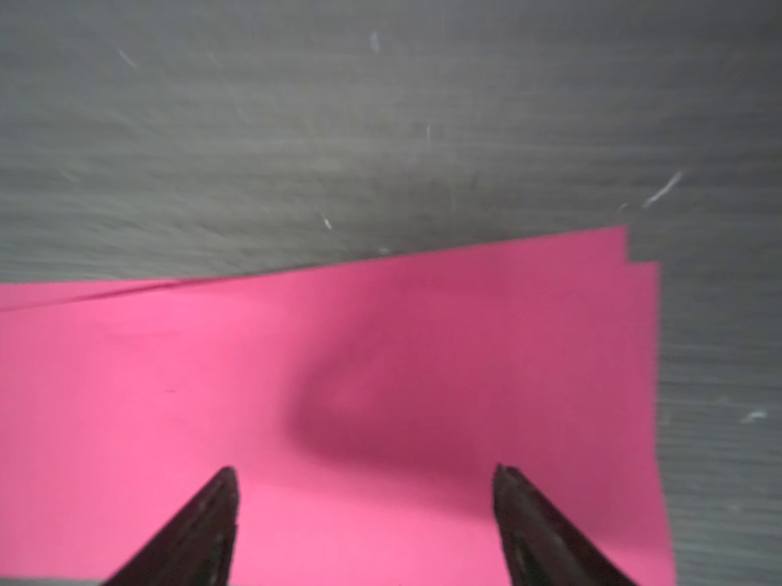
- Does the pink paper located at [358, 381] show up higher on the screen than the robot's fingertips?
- Yes.
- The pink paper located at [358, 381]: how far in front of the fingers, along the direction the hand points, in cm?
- ~2.9 cm.
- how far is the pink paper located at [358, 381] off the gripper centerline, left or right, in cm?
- Left 0.8 cm.
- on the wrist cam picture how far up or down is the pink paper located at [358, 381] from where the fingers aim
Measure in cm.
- Up 1.1 cm.
